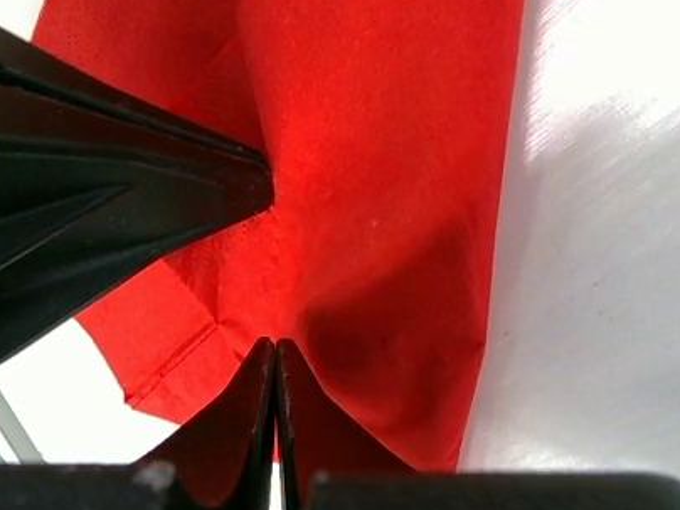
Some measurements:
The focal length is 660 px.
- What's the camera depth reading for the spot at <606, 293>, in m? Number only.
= 0.124
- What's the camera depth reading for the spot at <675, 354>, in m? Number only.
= 0.120
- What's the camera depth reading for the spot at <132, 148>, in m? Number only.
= 0.117
